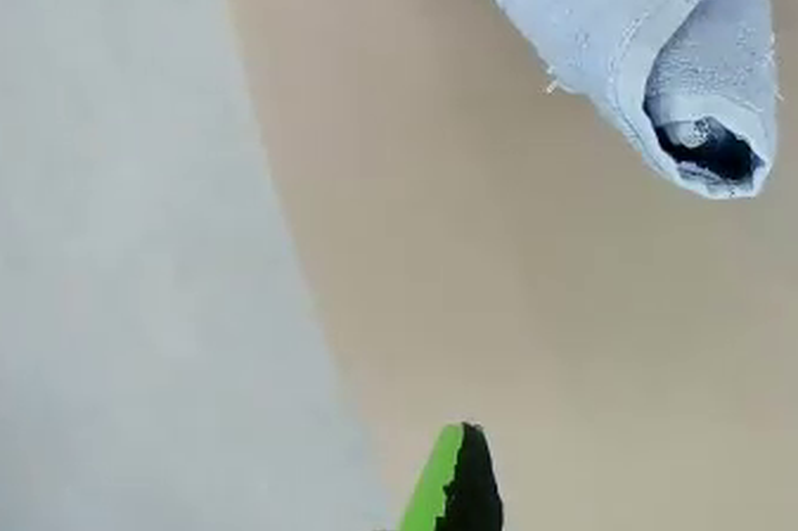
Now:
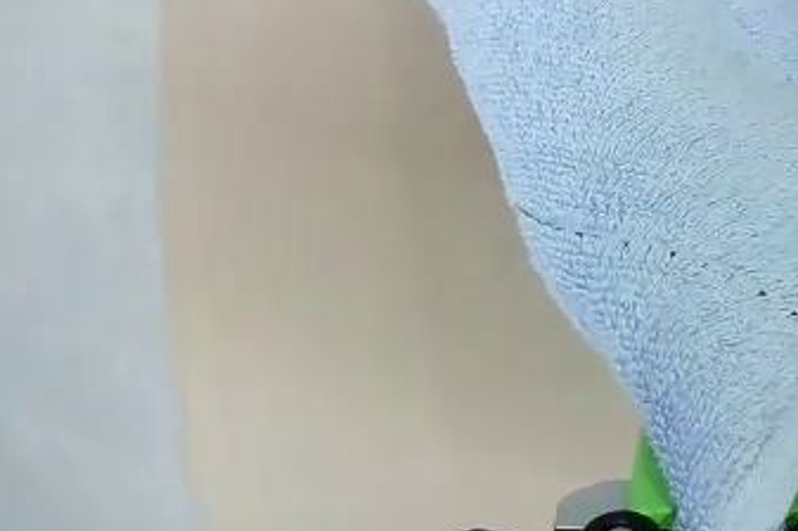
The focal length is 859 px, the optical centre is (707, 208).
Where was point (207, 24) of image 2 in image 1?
[281, 42]
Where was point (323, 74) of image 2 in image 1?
[379, 40]
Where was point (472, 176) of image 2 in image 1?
[507, 67]
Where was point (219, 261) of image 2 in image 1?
[341, 219]
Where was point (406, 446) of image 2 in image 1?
[527, 307]
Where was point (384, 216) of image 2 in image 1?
[455, 124]
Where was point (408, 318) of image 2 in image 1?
[497, 196]
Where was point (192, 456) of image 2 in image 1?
[363, 405]
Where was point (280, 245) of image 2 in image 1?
[385, 182]
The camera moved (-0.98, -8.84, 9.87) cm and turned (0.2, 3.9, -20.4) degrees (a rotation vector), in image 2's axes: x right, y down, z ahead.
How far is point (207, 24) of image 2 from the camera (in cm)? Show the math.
Match in image 1: (281, 42)
Lens distortion: too large to triangulate
Depth by eye ≈ 28.3 cm
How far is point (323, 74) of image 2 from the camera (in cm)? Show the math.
Match in image 1: (379, 40)
Lens distortion: too large to triangulate
Depth by eye ≈ 28.5 cm
